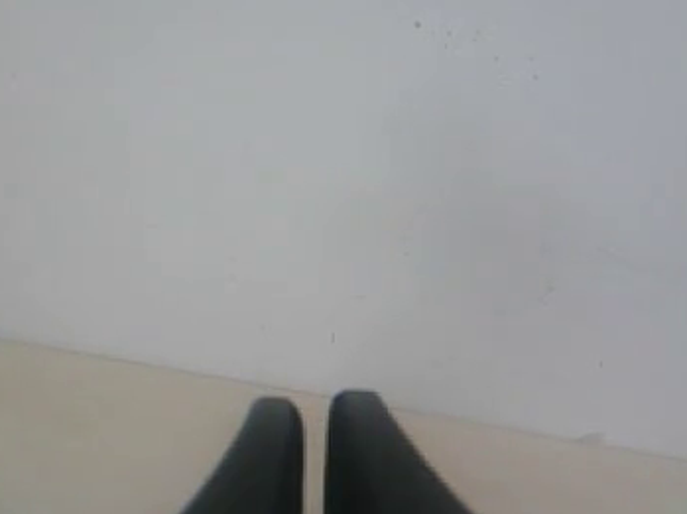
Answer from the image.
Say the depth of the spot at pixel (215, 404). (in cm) 67.2 cm
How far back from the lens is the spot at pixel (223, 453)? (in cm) 61.1 cm
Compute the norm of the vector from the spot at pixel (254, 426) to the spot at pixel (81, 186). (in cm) 58.2 cm
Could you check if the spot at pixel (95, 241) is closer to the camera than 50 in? yes
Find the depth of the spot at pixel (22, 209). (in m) 0.656 m
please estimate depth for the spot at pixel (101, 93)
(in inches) 25.1 in
